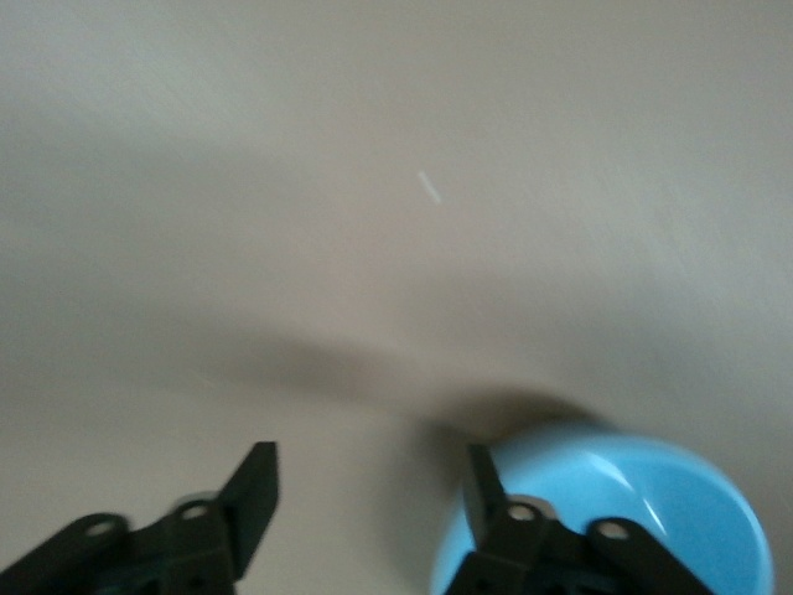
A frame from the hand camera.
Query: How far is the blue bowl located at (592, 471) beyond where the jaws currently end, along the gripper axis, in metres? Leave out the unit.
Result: 0.060
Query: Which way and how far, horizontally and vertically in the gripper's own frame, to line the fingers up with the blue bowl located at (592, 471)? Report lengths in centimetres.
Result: 10.1 to the right and 2.3 down
